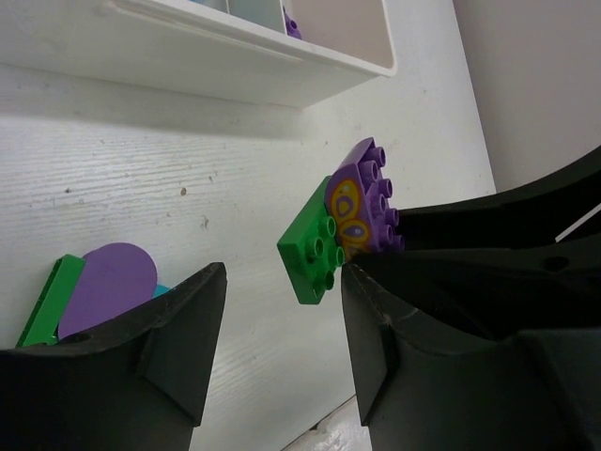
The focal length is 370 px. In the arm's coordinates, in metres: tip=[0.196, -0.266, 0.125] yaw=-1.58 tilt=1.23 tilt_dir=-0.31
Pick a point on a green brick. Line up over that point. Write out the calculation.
Green brick: at (312, 256)
Going straight down, the gripper lands at: (288, 270)
Gap right in the image ≈ 0.003 m
Gap up in the image ≈ 0.005 m
Image right, in the arm's axes = (cos(yaw), sin(yaw)) = (cos(-1.58), sin(-1.58)) = (-0.009, -1.000)
Image up, in the arm's axes = (-sin(yaw), cos(yaw)) = (1.000, -0.009)
Move = gap right * image right + gap up * image up = 0.003 * (-0.009, -1.000) + 0.005 * (1.000, -0.009) = (0.005, -0.003) m
Goal = tip + move = (0.196, -0.266) + (0.005, -0.003) = (0.201, -0.269) m
Distance to move = sqrt(0.005^2 + (-0.003)^2) = 0.006 m
Lined up before the move (within 0.02 m)? 0.006 < 0.02, so yes
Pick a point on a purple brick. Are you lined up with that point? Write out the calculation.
Purple brick: at (358, 192)
Going straight down, the gripper lands at: (288, 270)
Gap right in the image ≈ 0.021 m
Gap up in the image ≈ 0.032 m
Image right, in the arm's axes = (cos(yaw), sin(yaw)) = (cos(-1.58), sin(-1.58)) = (-0.009, -1.000)
Image up, in the arm's axes = (-sin(yaw), cos(yaw)) = (1.000, -0.009)
Move = gap right * image right + gap up * image up = 0.021 * (-0.009, -1.000) + 0.032 * (1.000, -0.009) = (0.032, -0.021) m
Goal = tip + move = (0.196, -0.266) + (0.032, -0.021) = (0.228, -0.287) m
Distance to move = sqrt(0.032^2 + (-0.021)^2) = 0.038 m
Lined up (within 0.02 m)? 0.038 >= 0.02, so no
